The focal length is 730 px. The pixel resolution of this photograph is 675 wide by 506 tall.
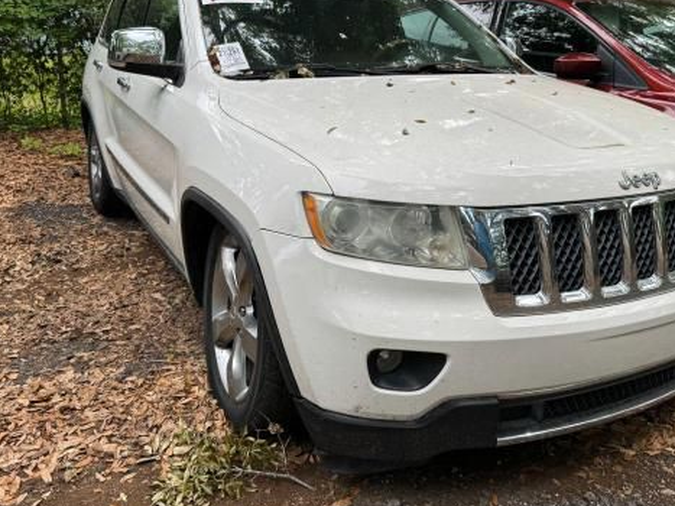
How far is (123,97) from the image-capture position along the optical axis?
403 cm

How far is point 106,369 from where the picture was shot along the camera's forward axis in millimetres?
3293

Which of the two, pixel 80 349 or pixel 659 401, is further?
pixel 80 349

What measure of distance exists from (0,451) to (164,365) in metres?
0.77

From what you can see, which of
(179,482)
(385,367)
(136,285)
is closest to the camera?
(385,367)

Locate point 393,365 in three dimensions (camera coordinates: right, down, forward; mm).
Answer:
(160, 316, 2065)

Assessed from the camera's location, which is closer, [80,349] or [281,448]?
[281,448]

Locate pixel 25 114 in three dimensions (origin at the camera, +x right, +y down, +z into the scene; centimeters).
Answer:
(-378, -168, 887)

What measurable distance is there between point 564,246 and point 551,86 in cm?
146

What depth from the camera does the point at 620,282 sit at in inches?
86.8

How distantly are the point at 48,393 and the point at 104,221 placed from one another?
2.49 meters

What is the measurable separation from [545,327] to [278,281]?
773 millimetres

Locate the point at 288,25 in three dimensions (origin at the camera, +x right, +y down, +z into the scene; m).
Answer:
(-0.23, -1.05, 3.31)

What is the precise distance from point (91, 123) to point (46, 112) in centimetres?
418

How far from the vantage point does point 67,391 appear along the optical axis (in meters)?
3.13

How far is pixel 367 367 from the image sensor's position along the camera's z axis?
79.7 inches

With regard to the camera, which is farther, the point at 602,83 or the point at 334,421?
the point at 602,83

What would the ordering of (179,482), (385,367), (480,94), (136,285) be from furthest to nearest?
1. (136,285)
2. (480,94)
3. (179,482)
4. (385,367)

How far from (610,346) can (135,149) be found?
271cm

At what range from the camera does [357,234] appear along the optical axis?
204 centimetres

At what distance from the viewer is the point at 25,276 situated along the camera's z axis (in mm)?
4373

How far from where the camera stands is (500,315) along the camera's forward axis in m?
2.02

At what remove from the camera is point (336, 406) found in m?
2.09
